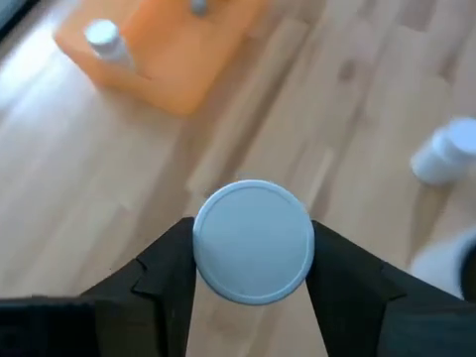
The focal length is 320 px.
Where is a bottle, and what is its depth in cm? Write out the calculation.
Position in the image: (458, 145)
Endpoints: (435, 131), (466, 170)
Size in the image = sqrt((466 - 435)^2 + (170 - 131)^2) = 50 px
Real size ≈ 4.5 cm
Distance from the camera = focal length * real size / size in the image = 320 * 4.5 / 50 = 28.8 cm
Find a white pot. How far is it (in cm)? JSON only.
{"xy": [436, 263], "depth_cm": 25.8}
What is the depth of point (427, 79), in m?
0.39
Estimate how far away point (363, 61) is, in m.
0.41
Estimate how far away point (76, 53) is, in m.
0.37
